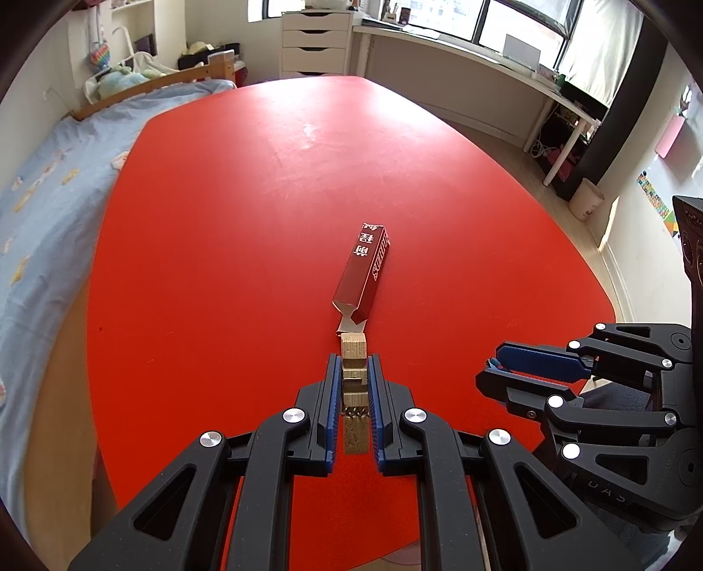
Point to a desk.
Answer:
(489, 63)

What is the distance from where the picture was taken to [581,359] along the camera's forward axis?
0.100 meters

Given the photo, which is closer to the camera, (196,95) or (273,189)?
(273,189)

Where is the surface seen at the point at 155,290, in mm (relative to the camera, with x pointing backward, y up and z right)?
(-169, 5, -155)

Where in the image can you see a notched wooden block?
(354,347)

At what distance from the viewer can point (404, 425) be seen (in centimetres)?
7.6

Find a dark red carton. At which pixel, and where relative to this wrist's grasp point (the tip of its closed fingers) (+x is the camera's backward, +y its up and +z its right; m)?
[364, 272], offset (-0.048, 0.051, 0.007)

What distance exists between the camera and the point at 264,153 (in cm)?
27.1

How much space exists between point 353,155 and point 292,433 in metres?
0.294

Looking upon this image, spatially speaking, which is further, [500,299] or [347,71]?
[347,71]

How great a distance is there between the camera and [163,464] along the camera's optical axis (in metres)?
0.111

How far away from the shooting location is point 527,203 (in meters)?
0.285

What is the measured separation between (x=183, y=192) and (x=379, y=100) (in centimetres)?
38.1

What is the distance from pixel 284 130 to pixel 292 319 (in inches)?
11.03

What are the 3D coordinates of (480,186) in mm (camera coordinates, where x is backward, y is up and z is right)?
(-283, 135, 153)

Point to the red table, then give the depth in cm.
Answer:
(211, 229), 20.5 cm

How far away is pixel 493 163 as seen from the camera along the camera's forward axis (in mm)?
325

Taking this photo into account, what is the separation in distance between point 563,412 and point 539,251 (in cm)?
21.9

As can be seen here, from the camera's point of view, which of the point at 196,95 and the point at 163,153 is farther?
the point at 196,95

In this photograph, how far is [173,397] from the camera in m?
0.135

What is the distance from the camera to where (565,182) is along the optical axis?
118.0 centimetres
